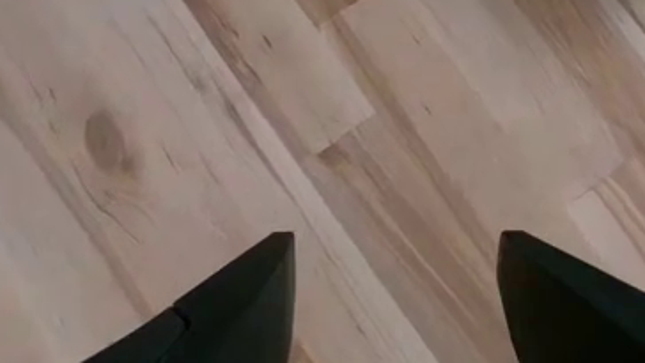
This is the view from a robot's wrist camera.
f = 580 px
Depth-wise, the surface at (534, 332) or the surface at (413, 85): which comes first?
surface at (534, 332)

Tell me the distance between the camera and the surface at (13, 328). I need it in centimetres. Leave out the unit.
25.6

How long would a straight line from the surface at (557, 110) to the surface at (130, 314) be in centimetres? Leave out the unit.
21.5

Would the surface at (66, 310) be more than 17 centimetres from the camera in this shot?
Yes.

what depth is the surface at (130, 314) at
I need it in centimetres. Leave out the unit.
25.7

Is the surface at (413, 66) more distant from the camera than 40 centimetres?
No.

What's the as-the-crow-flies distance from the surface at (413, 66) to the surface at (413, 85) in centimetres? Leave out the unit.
1.0

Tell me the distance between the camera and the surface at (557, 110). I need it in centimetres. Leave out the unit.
26.6

